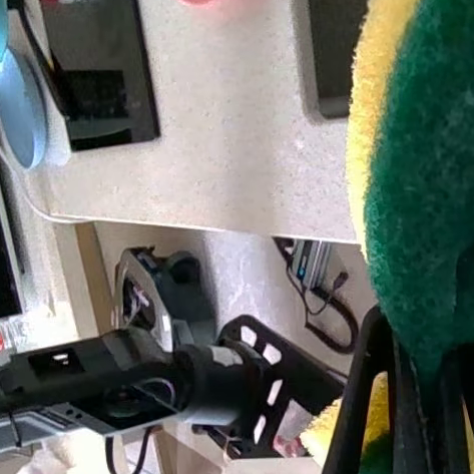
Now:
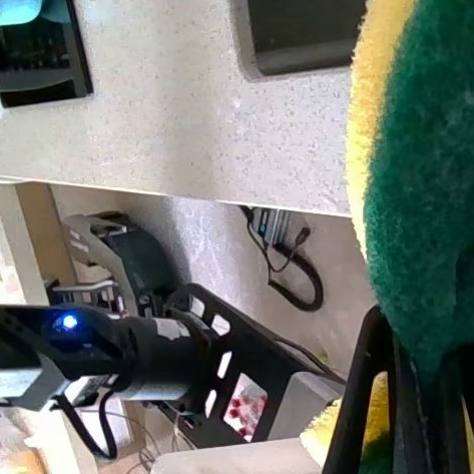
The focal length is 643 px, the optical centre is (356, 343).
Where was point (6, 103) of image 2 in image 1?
[75, 148]
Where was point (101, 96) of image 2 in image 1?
[168, 140]
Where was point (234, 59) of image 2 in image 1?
[299, 104]
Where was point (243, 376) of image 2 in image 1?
[292, 403]
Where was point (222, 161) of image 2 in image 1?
[283, 198]
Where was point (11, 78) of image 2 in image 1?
[82, 126]
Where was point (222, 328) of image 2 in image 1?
[274, 357]
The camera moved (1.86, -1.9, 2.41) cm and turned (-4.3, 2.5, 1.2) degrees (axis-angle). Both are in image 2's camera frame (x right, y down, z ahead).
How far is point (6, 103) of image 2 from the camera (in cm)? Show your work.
Same point in image 1: (75, 148)
Lens distortion: small
With the camera's turn undone = (75, 148) rotated by (4.3, -2.5, -1.2) degrees = (28, 96)
Parallax in x = 28 - 6 = 22 px
Pixels from centre = 28 - 356 = -328 px
Depth = (focal length × move right - pixels from centre × move ahead) / parallax = (643 × 1.86 - (-328) × 2.41) / 22 = (1195.98 - (-790.48)) / 22 = 1986.46 / 22 = 90.3 cm
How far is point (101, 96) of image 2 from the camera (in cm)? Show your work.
Same point in image 1: (168, 140)
Lens distortion: small
With the camera's turn undone = (168, 140) rotated by (4.3, -2.5, -1.2) degrees = (127, 87)
Parallax in x = 127 - 101 = 26 px
Pixels from centre = 127 - 356 = -229 px
Depth = (focal length × move right - pixels from centre × move ahead) / parallax = (643 × 1.86 - (-229) × 2.41) / 26 = (1195.98 - (-551.89)) / 26 = 1747.87 / 26 = 67.2 cm
